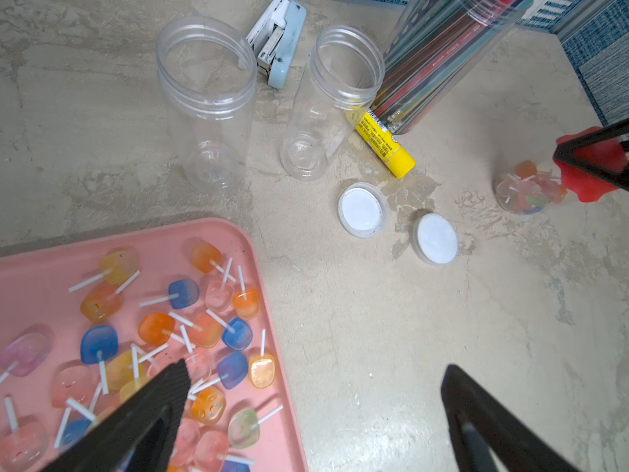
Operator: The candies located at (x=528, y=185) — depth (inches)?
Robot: It's 12.2 inches away.
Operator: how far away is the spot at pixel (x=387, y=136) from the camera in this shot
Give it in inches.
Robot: 11.2 inches or so.
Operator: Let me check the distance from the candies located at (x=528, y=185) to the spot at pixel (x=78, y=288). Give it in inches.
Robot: Straight line: 17.6 inches.
